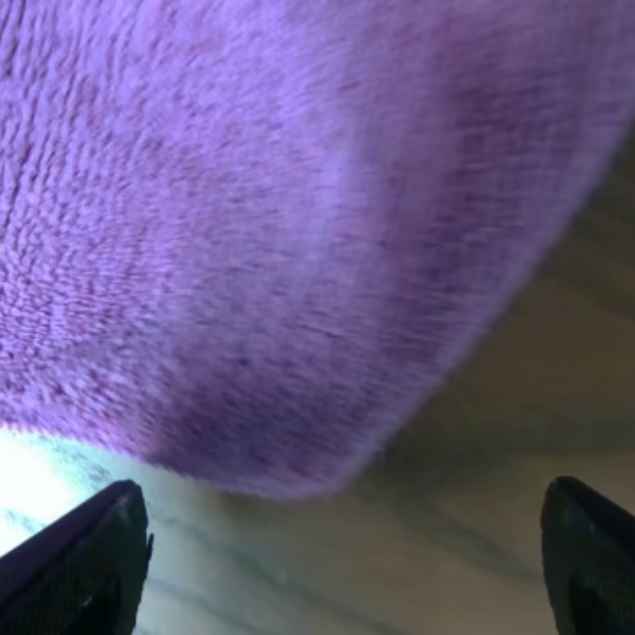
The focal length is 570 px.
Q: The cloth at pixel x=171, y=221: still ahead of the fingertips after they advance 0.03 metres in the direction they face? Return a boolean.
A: true
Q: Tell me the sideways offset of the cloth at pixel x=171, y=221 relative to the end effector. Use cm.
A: 3.5 centimetres to the left, approximately.
